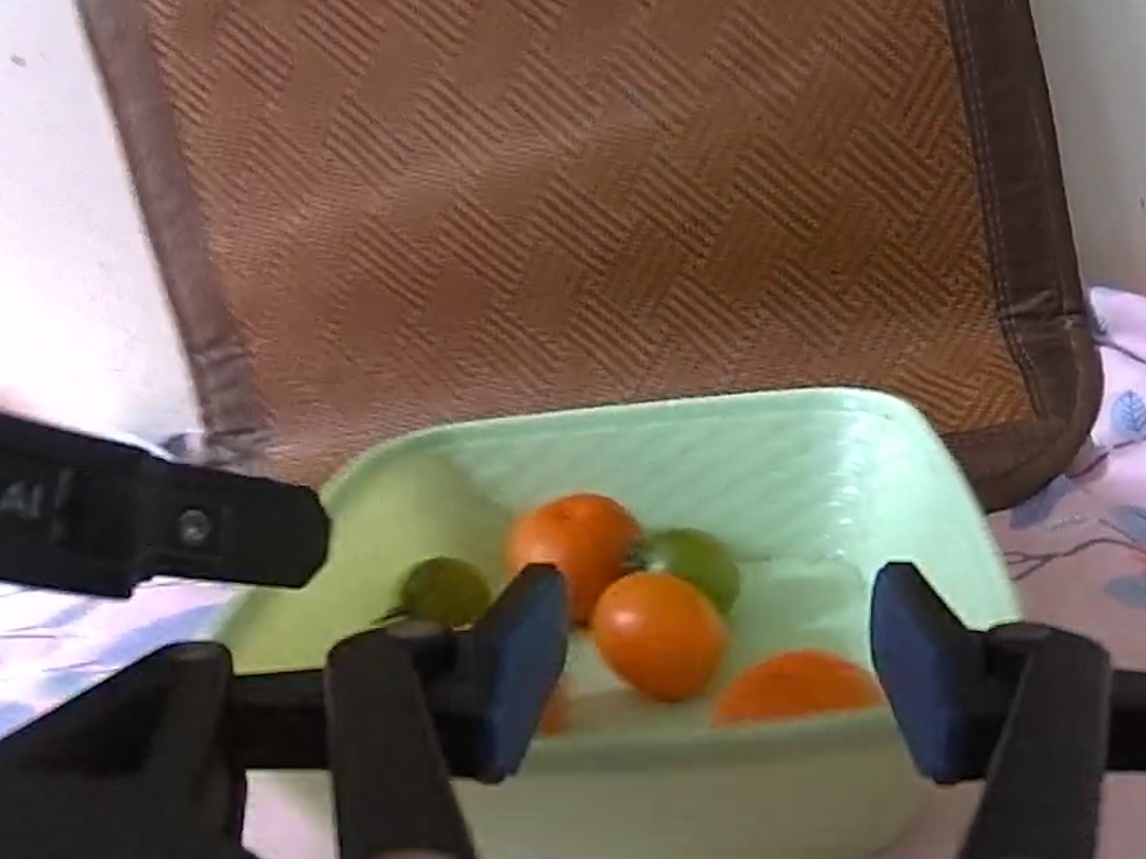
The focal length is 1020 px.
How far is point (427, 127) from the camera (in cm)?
37.7
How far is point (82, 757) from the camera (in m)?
0.07
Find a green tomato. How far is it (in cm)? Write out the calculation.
Position in the image: (695, 557)
Edges: (649, 535), (739, 588)
Size in the image = sqrt((739 - 649)**2 + (588 - 535)**2) = 104 px
Real size ~ 2.8 cm
Distance from the camera = focal length * real size / size in the image = 1020 * 2.8 / 104 = 27.5 cm
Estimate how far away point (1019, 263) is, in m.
0.38
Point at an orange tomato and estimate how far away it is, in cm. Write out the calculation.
Position in the image: (657, 631)
Edges: (598, 604), (719, 665)
Size in the image = sqrt((719 - 598)**2 + (665 - 604)**2) = 136 px
Real size ~ 3.3 cm
Distance from the camera = focal length * real size / size in the image = 1020 * 3.3 / 136 = 24.8 cm
